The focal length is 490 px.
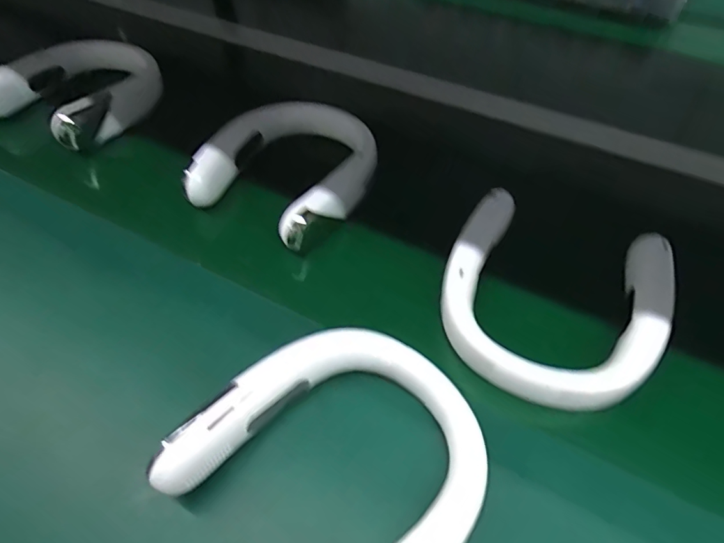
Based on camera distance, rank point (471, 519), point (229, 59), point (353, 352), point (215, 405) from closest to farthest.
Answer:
point (471, 519), point (215, 405), point (353, 352), point (229, 59)

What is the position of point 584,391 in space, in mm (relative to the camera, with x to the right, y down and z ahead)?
(174, 94, 379)

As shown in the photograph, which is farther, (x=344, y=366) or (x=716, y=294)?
(x=716, y=294)

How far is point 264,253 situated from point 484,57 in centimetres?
62.2

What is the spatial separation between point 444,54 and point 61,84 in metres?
0.741

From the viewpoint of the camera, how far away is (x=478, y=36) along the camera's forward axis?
3.321ft

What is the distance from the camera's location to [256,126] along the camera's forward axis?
0.597m

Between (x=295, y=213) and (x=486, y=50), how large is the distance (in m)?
0.741

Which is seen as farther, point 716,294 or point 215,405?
point 716,294

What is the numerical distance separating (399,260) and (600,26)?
0.614m

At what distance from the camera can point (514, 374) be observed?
38.6cm

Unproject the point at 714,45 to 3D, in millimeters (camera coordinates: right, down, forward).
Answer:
(843, -541, 1161)

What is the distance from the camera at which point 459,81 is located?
1056mm

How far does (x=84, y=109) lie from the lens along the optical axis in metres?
0.600

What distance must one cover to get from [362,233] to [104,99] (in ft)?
1.852

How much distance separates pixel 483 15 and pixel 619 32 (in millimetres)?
264

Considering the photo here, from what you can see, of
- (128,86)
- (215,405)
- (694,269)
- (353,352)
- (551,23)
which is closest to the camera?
(215,405)

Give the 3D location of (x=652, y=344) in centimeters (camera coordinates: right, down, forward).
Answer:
(23.7, 6.0, 39.7)

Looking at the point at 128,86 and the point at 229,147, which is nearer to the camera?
the point at 229,147

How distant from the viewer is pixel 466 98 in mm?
1041

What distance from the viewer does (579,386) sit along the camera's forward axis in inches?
14.92

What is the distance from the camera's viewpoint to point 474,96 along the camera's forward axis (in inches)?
40.75

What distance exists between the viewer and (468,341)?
406mm
